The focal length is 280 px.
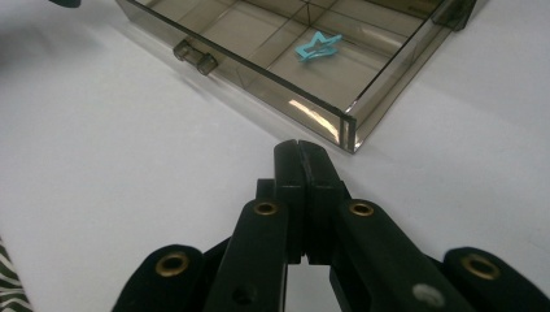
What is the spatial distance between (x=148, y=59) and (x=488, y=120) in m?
0.220

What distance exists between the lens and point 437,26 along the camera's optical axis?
0.155 m

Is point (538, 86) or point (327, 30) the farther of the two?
point (327, 30)

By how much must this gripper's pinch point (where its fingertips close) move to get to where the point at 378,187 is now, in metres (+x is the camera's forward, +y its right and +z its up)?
(0.020, 0.040, -0.009)

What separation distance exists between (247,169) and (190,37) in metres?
0.090

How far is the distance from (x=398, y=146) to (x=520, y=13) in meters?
0.119

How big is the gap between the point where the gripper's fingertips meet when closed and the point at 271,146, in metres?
0.045

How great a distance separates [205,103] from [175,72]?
4.1 centimetres

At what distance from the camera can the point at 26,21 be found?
26.9 cm

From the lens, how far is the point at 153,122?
0.178 m

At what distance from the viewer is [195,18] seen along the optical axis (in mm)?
222

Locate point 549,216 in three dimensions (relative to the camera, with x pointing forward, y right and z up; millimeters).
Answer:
(115, 112, -25)

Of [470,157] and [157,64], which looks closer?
[470,157]

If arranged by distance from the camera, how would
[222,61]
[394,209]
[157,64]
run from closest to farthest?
[394,209] < [222,61] < [157,64]

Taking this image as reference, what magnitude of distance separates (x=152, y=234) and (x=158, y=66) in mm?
123

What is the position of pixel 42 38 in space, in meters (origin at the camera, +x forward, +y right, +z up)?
(0.250, -0.208, 0.105)

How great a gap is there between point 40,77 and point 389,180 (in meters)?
0.267

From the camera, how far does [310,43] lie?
0.181 meters

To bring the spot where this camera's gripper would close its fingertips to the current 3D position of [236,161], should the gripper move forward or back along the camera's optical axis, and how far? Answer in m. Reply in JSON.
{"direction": "forward", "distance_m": 0.041}

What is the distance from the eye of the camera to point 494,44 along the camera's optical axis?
0.525 ft

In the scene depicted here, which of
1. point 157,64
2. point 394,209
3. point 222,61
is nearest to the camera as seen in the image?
point 394,209

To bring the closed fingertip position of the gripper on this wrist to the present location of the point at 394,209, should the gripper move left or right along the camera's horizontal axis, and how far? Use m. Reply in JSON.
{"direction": "right", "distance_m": 0.045}

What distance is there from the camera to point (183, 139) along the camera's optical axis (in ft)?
0.550

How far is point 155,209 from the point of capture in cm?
14.8

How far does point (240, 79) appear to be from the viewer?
0.169m

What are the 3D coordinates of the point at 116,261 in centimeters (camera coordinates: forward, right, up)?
(13.9, -7.8, -5.2)
